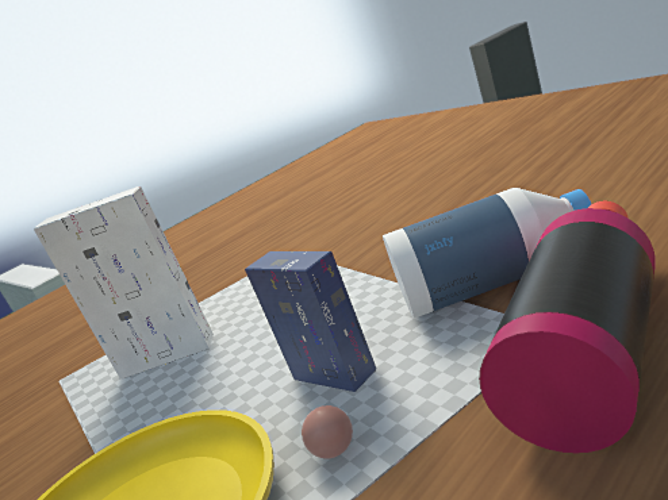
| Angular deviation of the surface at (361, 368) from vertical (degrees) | 0° |
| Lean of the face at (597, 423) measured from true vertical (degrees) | 0° |
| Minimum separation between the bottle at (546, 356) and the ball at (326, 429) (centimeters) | 8.0 centimetres |
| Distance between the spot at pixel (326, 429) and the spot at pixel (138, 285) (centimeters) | 24.4 centimetres |
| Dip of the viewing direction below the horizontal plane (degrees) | 20° |
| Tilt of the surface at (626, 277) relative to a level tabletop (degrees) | 54° |
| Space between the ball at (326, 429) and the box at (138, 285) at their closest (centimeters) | 19.9 centimetres |
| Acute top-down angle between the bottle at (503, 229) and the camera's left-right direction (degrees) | 5° |
